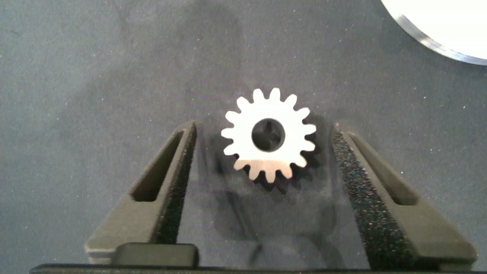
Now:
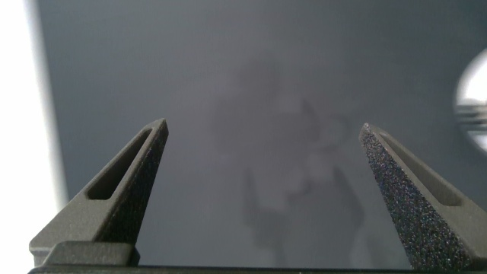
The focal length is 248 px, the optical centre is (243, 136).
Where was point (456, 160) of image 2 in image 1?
[385, 83]
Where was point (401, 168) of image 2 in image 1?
on the gripper
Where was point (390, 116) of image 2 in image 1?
[258, 25]
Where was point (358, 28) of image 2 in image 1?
out of view
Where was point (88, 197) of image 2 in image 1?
on the gripper
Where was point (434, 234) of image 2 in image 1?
on the gripper
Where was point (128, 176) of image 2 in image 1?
on the gripper
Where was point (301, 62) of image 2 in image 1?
out of view
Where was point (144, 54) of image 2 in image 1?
out of view
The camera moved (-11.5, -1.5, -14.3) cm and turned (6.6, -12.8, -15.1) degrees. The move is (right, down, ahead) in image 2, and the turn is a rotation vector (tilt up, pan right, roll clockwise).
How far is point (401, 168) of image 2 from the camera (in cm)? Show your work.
In image 1: it moves with the camera, so can't triangulate
Depth ≈ 9.2 cm
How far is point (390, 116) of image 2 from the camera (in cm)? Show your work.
In image 1: (258, 25)
Lens distortion: small
Without the rotation = (258, 25) rotated by (-6.6, 12.8, 15.1) degrees = (338, 68)
Disparity in x = 338 − 390 = -52 px
Pixels from centre = 338 − 243 = 95 px
Depth = (focal length × move right − pixels from centre × move ahead) / disparity = (248 × (-11.5) − 95 × (-14.3)) / (-52) = (-2852 − (-1358.5)) / (-52) = -1493.5 / (-52) = 28.7 cm
